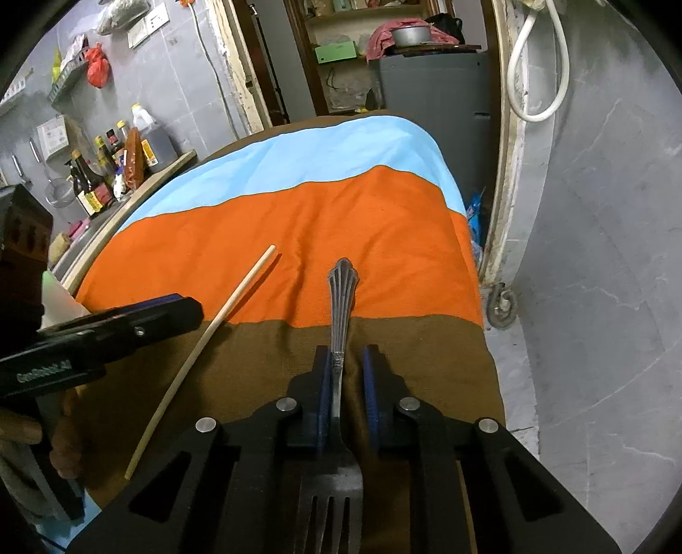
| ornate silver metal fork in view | true |
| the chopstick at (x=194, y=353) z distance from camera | 5.3 inches |
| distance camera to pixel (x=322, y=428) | 2.8 inches |
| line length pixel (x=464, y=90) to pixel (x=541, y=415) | 46.6 inches |
